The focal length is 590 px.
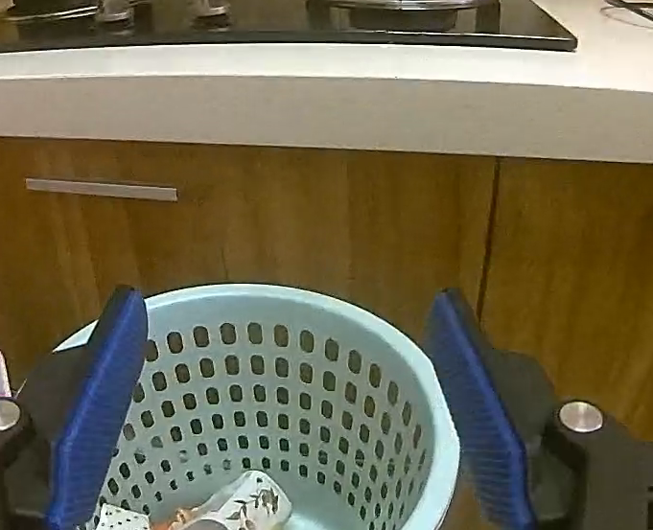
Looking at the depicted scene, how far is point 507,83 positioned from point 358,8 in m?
0.254

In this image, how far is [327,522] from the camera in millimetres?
506

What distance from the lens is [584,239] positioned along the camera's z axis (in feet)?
1.321

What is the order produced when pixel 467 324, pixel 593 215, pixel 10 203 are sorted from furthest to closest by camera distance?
1. pixel 10 203
2. pixel 593 215
3. pixel 467 324

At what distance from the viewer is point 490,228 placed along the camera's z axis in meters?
0.411

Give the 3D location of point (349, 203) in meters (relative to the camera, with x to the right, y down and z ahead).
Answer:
(0.016, -0.043, 0.418)

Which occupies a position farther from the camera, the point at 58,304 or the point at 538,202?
the point at 58,304

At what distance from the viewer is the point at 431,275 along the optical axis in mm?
441

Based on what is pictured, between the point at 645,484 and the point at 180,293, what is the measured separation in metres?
0.394

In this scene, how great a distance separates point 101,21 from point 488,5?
0.378 metres

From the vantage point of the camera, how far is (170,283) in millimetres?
491

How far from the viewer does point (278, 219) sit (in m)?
0.435

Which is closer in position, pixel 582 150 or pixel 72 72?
pixel 582 150

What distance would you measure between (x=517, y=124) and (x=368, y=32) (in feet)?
0.468

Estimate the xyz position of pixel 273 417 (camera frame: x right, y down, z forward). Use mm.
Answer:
(-43, 130, 489)

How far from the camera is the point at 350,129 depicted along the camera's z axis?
1.207 feet

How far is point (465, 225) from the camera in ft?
1.352

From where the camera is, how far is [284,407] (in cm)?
48.0

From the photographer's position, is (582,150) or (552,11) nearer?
(582,150)

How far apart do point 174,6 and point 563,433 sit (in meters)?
0.603

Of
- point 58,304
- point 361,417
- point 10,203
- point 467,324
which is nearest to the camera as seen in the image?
point 467,324

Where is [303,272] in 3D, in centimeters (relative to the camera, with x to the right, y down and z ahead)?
(-1.8, 0.6, 45.8)

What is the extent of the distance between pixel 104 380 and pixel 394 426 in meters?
0.328
